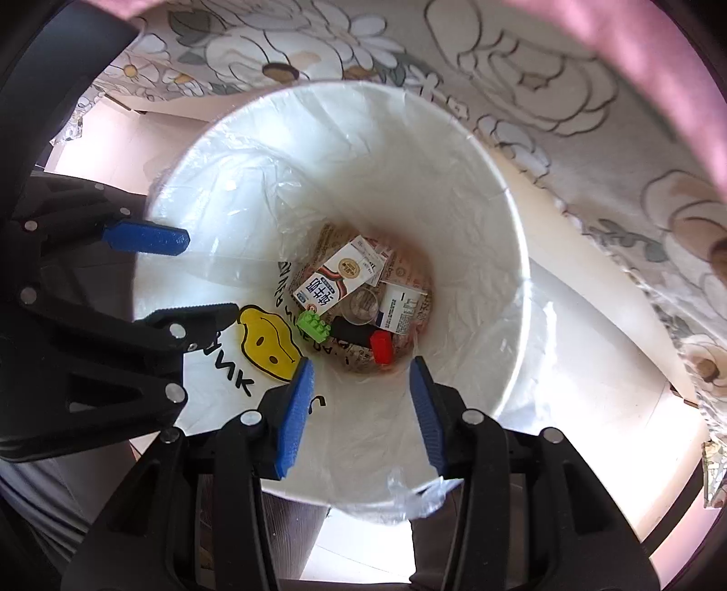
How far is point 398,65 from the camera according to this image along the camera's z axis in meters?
0.102

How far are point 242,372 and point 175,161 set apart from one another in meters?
0.188

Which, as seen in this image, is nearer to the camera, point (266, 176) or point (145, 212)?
point (145, 212)

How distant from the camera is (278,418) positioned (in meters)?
0.074

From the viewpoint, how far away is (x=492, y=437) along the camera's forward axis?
0.206ft

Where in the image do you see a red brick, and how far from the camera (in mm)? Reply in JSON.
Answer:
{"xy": [380, 347], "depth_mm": 359}

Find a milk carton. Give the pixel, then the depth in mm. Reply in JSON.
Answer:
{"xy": [334, 276], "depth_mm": 344}

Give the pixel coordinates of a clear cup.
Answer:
[360,305]

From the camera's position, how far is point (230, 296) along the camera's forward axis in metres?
0.255

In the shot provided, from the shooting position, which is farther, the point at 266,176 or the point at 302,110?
the point at 266,176

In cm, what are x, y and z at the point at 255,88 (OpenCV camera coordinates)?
(-7.5, -15.0, 14.8)

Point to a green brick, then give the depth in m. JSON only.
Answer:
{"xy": [314, 325], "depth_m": 0.363}

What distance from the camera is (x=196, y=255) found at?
19.9cm

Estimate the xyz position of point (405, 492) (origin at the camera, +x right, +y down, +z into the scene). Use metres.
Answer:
(0.023, 0.099, 0.116)

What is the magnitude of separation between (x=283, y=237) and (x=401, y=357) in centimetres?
21.3

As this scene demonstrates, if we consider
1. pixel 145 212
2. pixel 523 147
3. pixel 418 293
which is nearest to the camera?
pixel 523 147

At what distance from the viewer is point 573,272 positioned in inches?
11.04

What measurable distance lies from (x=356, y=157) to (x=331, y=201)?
3.38 inches

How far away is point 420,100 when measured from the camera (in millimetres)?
120

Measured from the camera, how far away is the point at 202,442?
64 mm
